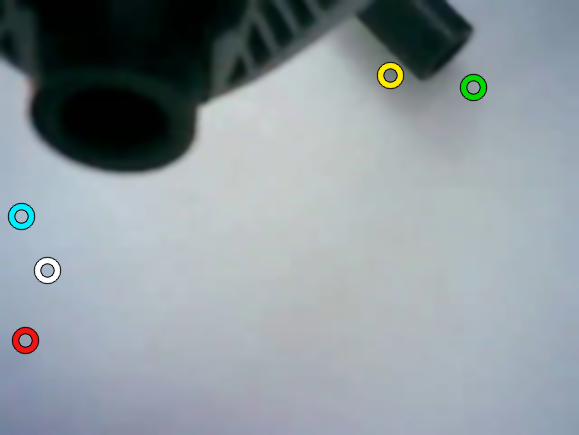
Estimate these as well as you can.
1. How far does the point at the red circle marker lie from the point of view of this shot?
Estimated at 23.4 cm.
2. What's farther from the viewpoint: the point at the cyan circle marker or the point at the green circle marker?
The point at the green circle marker is the farther one.
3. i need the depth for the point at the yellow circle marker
I'd estimate 26.5 cm.
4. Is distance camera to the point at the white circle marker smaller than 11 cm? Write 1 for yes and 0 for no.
0
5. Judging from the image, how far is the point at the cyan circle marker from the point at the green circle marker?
It comes to 29.0 cm.
